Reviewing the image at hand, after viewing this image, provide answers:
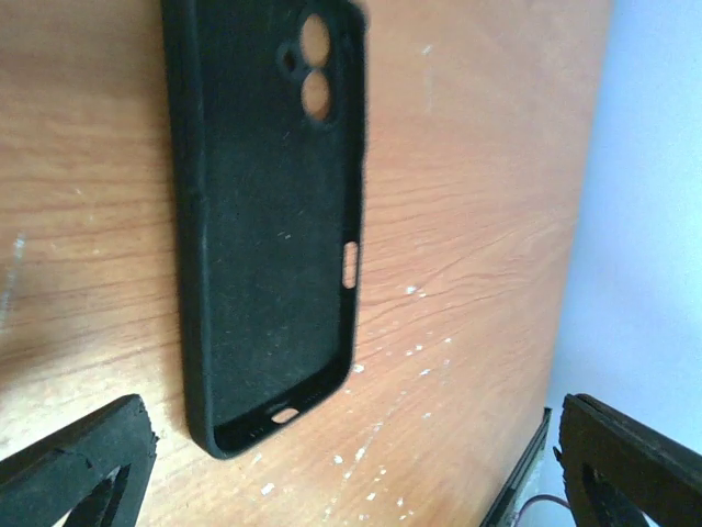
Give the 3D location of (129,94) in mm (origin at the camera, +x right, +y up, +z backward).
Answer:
(-54, 42, -105)

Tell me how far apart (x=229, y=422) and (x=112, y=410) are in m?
0.068

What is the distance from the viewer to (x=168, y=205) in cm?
11.8

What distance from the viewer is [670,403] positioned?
2.045 ft

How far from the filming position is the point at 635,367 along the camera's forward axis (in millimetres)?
641

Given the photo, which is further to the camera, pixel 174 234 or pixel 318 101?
pixel 318 101

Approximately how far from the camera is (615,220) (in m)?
0.624

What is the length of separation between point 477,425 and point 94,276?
0.377m

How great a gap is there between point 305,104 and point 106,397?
110 mm

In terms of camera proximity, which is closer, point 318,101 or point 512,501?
point 318,101

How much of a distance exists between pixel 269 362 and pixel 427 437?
0.190 meters

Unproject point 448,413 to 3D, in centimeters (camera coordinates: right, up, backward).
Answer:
(7.7, -11.3, -32.7)

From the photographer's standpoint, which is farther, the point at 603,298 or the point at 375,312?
the point at 603,298

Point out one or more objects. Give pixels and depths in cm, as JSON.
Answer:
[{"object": "empty black phone case", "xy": [269, 219], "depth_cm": 14.2}]

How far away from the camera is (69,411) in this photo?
0.350 ft

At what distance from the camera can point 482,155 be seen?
291 millimetres

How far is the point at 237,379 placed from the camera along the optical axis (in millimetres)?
145

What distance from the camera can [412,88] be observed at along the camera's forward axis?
20.7 cm
